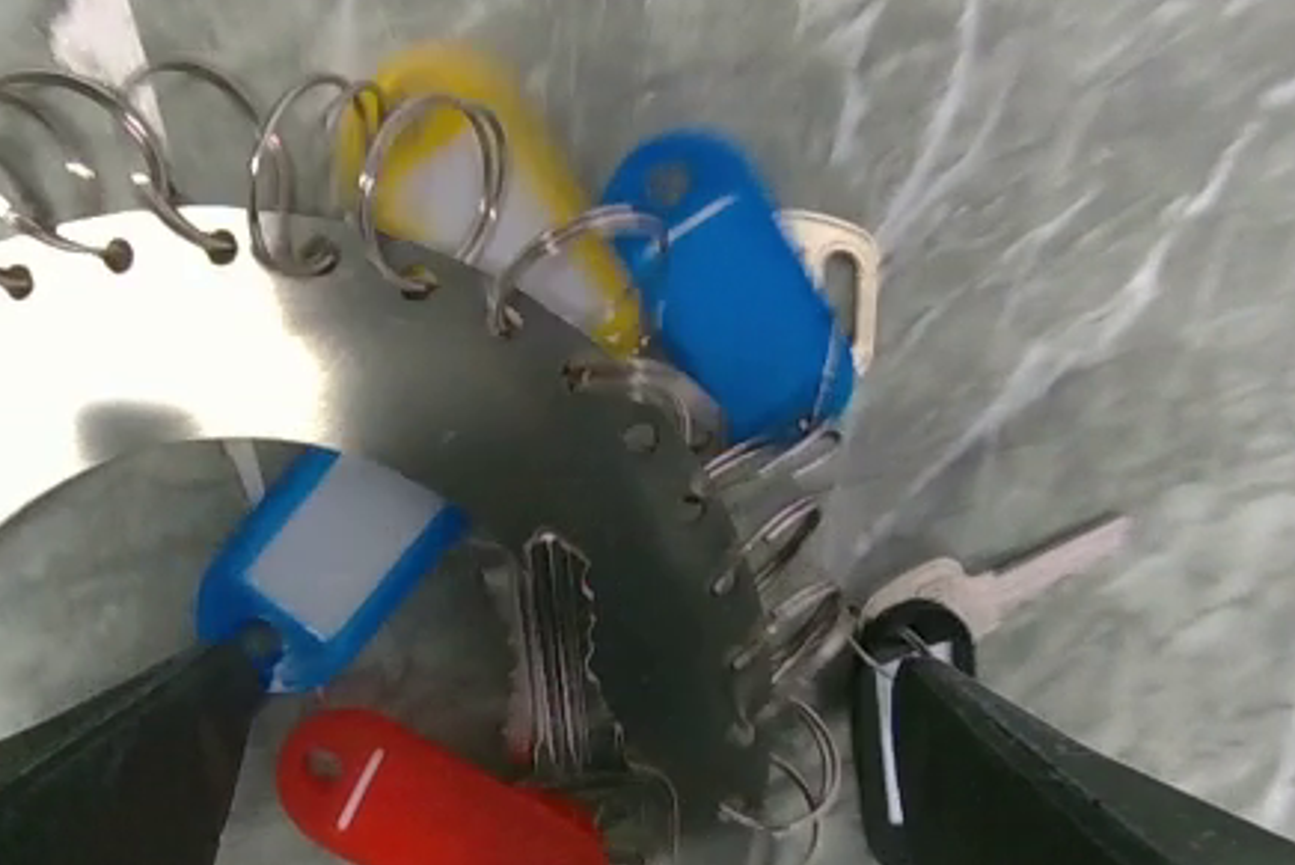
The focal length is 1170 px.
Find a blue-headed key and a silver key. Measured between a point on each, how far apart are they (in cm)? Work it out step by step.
Blue-headed key: at (738, 310), depth ≈ 15.7 cm
Silver key: at (981, 598), depth ≈ 18.7 cm
Gap across the image ≈ 5.9 cm
Depth gap = 18.7 - 15.7 = 3.0 cm
Straight-line distance = √(gap across the image² + depth gap²) = √(5.9² + 3.0²) = 6.6 cm
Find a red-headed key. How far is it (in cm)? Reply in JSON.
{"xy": [500, 854], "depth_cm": 15.5}
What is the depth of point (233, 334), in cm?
13.8
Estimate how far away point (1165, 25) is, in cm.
17.6
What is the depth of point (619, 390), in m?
0.150
